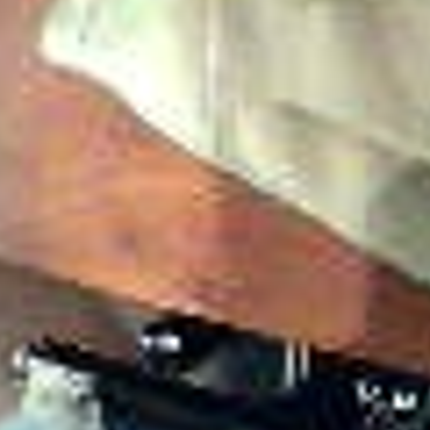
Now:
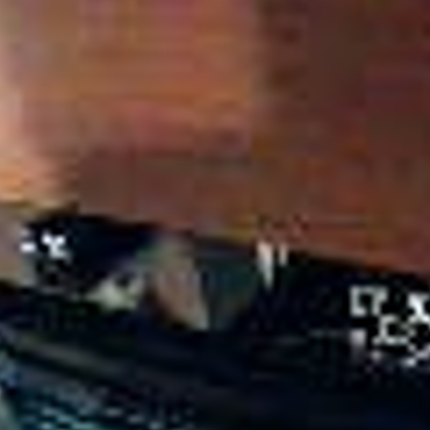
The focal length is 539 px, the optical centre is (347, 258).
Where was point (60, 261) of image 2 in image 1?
[167, 353]
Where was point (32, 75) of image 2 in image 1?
[228, 263]
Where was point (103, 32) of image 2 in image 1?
[272, 255]
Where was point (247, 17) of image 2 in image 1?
[336, 264]
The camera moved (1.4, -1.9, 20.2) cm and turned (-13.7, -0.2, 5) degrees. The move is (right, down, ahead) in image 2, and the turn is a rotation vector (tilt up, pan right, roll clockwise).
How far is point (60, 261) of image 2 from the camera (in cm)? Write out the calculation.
Same point in image 1: (167, 353)
Lens distortion: too large to triangulate
Estimated depth: about 32.8 cm
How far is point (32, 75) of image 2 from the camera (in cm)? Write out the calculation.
Same point in image 1: (228, 263)
Lens distortion: too large to triangulate
Estimated depth: about 14.4 cm
